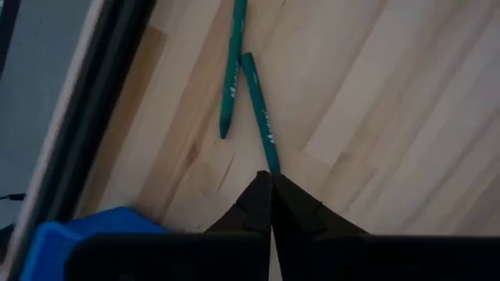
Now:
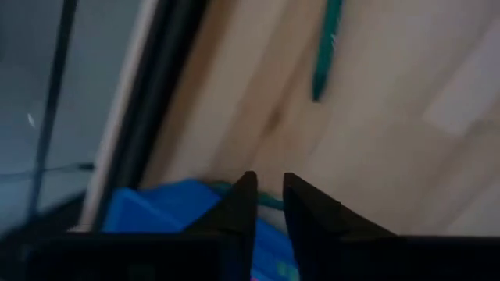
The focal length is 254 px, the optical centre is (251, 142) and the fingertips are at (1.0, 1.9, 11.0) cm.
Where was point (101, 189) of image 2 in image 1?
[29, 221]
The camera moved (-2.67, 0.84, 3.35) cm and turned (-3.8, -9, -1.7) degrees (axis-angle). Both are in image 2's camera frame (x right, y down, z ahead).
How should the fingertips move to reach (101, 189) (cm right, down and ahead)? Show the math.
Match in image 1: (29, 221)
Lens distortion: small
Corrected for the turn = (29, 221) rotated by (3.8, 9, 1.7) degrees = (92, 190)
Disparity in x = 92 − 101 = -9 px, too small to triangulate
Estimated depth ≈ 18.1 cm
Right of the camera ≈ -10.9 cm
Down from the camera ≈ 3.4 cm
From the fingertips = (right, down, depth) − fingertips = (-10.9, 3.4, 18.1) − (1.0, 1.9, 11.0) = (-11.9, 1.5, 7.1) cm
Between the fingers? no
